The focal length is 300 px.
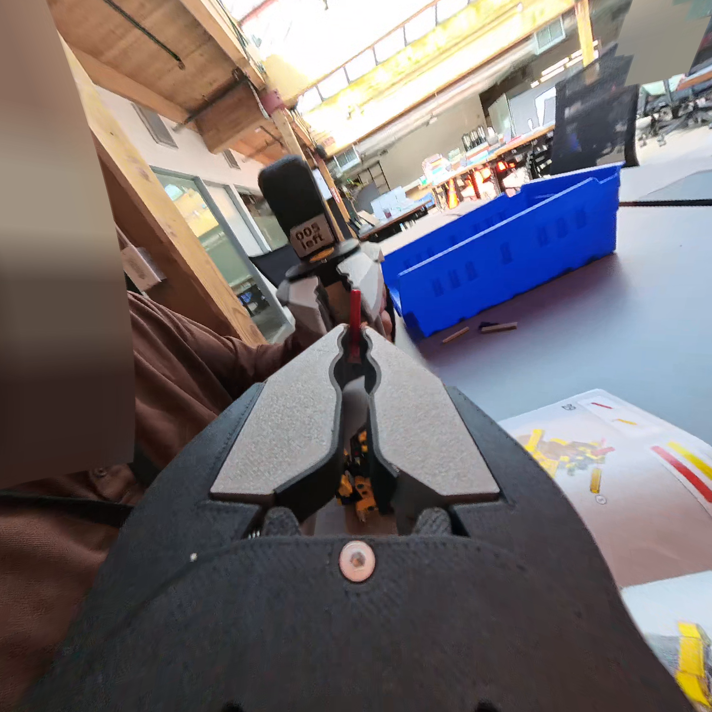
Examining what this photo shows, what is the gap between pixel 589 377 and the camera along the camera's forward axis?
9.38 inches

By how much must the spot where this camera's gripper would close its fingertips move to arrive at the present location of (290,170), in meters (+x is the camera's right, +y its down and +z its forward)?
(-0.053, -0.136, 0.089)

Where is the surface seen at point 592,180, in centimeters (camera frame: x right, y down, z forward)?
(27.0, -20.0, 34.1)

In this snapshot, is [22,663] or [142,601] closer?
[142,601]

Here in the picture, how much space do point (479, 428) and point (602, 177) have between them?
0.462 meters

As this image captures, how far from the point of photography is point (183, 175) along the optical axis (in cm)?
367.9

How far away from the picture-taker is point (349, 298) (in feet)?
0.850

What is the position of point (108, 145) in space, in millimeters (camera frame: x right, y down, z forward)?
(-684, -581, 824)

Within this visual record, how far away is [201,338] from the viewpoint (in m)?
0.421

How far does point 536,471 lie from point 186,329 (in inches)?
17.53

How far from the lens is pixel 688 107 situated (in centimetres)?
351.4

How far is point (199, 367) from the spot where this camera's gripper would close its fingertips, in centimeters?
32.1

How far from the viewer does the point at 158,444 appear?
299 mm

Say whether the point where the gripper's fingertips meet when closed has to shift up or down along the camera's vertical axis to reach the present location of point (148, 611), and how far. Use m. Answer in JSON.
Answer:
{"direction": "down", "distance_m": 0.052}

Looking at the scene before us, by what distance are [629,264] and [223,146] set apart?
5615 millimetres

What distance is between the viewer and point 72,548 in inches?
8.67

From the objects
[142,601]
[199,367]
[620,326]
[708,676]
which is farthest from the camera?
[199,367]

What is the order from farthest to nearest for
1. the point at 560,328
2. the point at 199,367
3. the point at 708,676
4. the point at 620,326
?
1. the point at 199,367
2. the point at 560,328
3. the point at 620,326
4. the point at 708,676

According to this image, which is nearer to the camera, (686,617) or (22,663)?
(686,617)

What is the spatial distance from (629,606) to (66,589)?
330 millimetres

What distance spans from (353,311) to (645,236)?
1.546 ft

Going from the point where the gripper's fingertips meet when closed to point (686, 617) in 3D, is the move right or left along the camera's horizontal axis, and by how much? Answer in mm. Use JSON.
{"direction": "right", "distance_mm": 128}

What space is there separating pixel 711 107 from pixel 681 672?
579.8cm

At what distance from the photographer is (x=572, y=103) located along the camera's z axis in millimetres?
1311

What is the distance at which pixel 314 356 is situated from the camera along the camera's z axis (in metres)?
0.109

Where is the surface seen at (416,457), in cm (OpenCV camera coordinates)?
(1.5, 2.5, 7.2)
